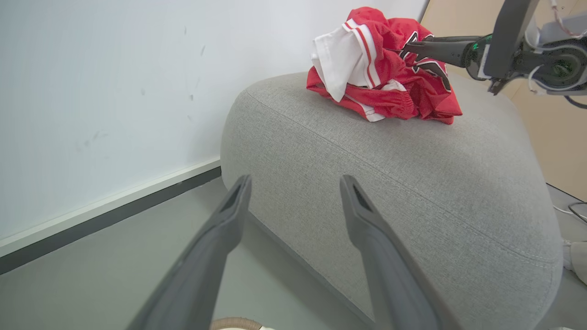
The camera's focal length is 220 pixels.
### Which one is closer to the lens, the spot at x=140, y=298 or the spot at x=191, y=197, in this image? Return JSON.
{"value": "spot at x=140, y=298"}

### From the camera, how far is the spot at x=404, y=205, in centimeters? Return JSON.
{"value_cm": 27.1}

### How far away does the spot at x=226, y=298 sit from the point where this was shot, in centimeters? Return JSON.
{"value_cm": 41.9}

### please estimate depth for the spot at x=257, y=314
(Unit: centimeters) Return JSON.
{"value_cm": 41.2}

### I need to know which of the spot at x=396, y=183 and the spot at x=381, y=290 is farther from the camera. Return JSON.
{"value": "spot at x=396, y=183"}

